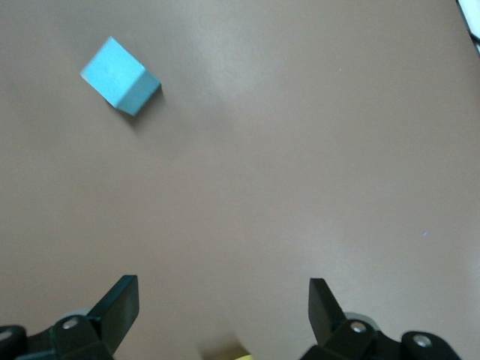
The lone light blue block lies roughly 300 mm from the fingertips.
